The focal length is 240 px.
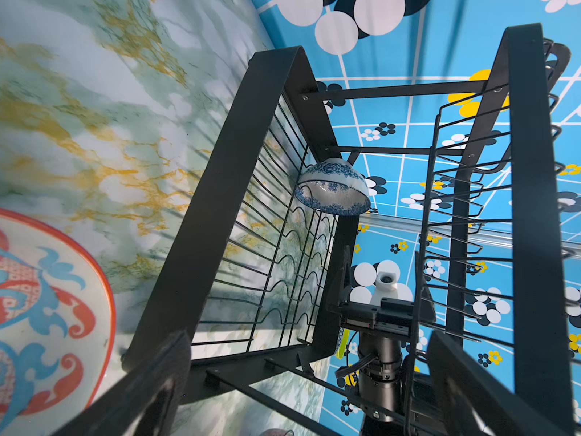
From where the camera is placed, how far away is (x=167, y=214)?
209mm

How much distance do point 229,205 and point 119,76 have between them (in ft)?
0.346

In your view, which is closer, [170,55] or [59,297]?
[59,297]

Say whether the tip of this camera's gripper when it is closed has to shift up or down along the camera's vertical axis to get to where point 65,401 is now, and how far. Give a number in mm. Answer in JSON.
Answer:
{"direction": "down", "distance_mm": 34}

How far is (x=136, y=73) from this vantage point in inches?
6.77

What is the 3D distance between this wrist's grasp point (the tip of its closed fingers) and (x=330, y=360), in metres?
0.849

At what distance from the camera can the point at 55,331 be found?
12.9 cm

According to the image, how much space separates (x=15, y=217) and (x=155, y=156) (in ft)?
0.350

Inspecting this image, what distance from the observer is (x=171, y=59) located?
0.191m

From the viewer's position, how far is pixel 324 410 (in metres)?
0.791

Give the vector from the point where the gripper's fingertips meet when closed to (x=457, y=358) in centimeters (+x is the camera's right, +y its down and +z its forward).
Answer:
(4.7, -0.4, -2.1)

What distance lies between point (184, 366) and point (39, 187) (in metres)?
0.124

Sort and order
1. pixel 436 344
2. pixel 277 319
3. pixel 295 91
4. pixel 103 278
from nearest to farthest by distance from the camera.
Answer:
pixel 436 344, pixel 103 278, pixel 295 91, pixel 277 319

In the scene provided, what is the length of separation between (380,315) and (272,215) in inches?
7.87

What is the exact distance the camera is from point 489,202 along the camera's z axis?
55.9 cm

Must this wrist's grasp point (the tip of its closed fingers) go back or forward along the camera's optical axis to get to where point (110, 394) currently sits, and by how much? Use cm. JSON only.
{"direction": "back", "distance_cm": 2.9}

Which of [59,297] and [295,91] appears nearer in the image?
[59,297]

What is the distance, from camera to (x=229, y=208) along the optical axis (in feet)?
0.607

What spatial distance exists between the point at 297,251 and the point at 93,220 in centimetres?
32.8

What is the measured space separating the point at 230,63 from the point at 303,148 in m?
0.165

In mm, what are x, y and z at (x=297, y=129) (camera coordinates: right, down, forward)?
(13, -132, 380)

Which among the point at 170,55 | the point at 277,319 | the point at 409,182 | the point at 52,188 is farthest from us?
the point at 409,182

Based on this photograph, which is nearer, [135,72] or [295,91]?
[135,72]

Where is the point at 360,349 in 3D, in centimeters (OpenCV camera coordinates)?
(9.8, 16.9, 34.0)

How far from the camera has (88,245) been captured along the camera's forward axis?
0.164 metres

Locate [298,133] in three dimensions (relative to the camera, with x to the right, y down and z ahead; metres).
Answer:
(0.014, -0.127, 0.382)

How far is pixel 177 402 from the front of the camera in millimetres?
97
